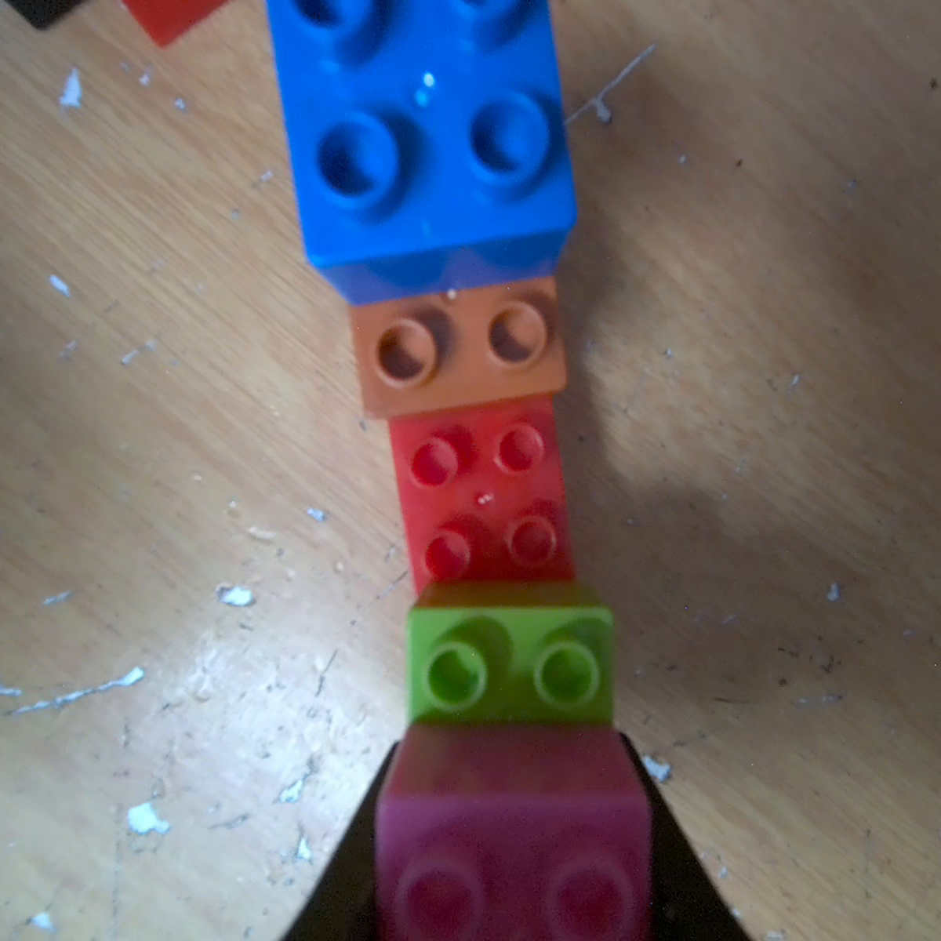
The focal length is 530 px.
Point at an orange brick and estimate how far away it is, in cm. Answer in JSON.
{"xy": [459, 347], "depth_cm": 8.3}
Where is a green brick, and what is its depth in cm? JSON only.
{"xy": [511, 644], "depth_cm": 7.6}
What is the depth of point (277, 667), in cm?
12.1
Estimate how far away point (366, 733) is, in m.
0.122
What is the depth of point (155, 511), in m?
0.118
